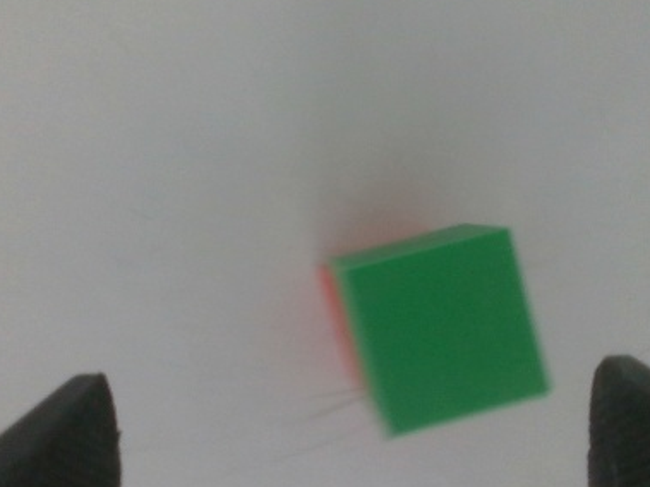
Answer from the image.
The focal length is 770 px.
- how far is the green cube @ (445,328) away from the gripper tips
- It measures 9.2 cm.
